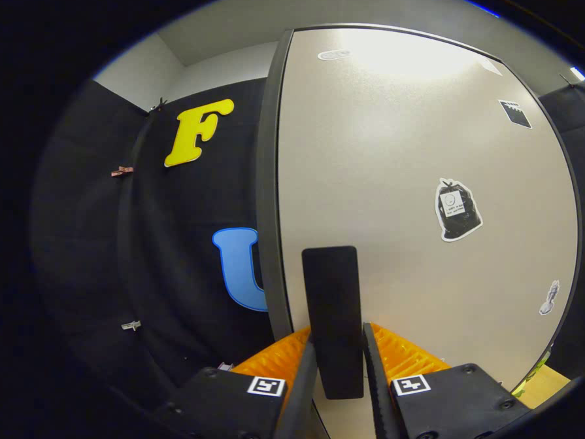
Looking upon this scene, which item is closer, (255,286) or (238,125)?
(255,286)

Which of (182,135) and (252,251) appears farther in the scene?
(182,135)

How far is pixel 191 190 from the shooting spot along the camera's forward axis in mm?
683

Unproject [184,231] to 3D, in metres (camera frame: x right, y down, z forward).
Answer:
(-0.376, 0.040, 0.672)

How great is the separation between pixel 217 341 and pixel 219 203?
54.6 centimetres

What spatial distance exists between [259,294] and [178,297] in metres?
0.33

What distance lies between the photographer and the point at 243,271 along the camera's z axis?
2.021ft

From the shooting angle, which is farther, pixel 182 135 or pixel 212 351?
pixel 182 135

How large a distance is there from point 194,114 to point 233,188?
436 mm

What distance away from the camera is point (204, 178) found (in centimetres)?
68.1

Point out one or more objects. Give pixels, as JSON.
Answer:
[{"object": "shoe cabinet door", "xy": [416, 186]}, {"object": "flat black upright handle", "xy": [331, 284]}]

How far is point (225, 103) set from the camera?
69.3cm

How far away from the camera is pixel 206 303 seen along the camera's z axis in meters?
0.63

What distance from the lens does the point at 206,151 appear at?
2.253 ft

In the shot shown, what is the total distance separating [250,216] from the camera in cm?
65.2

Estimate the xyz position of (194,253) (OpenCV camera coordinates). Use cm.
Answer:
(-33.4, 12.0, 65.9)

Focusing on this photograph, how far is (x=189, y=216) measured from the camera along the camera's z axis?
2.219 ft

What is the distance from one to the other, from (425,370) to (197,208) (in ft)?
2.41
